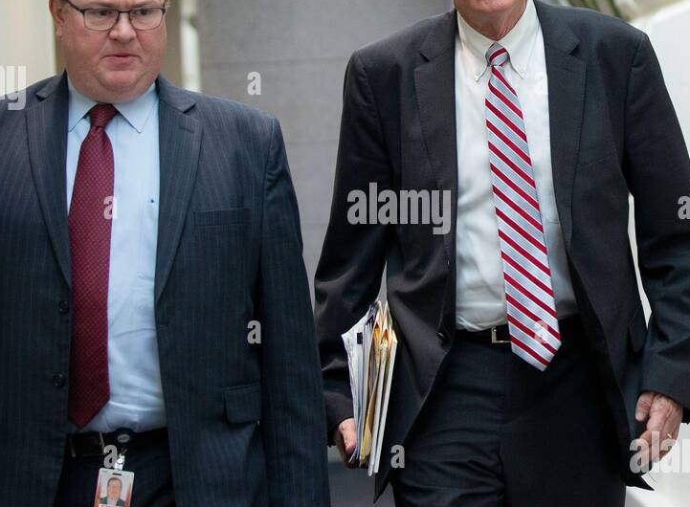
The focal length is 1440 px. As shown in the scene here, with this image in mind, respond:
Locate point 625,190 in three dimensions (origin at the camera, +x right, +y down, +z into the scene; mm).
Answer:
(518, -116, 2637)

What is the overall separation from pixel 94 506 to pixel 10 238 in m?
0.45

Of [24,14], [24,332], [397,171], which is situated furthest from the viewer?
[24,14]

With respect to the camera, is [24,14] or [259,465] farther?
[24,14]

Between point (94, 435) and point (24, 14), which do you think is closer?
point (94, 435)

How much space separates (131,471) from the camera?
91.4 inches

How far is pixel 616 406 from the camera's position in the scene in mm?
2595

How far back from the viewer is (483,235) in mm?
2613

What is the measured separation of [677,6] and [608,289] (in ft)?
9.26

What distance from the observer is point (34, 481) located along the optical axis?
90.3 inches

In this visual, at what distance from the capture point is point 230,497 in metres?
2.35

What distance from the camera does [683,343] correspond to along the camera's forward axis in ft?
8.49

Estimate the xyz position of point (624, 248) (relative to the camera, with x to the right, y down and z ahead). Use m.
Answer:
(0.52, -0.01, 2.64)

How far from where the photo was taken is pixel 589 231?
2575 millimetres

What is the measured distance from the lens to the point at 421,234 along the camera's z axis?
2655 millimetres

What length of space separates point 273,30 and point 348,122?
20.5 ft

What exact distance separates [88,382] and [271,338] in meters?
0.32

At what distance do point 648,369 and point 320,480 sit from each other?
640mm

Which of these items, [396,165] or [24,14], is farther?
[24,14]

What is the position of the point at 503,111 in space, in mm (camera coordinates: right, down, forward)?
(292, -261, 2626)

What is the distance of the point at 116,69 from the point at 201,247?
32 cm

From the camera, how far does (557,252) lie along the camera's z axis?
8.49 feet

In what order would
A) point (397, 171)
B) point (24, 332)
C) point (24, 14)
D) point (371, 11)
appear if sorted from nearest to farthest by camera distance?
point (24, 332) → point (397, 171) → point (24, 14) → point (371, 11)
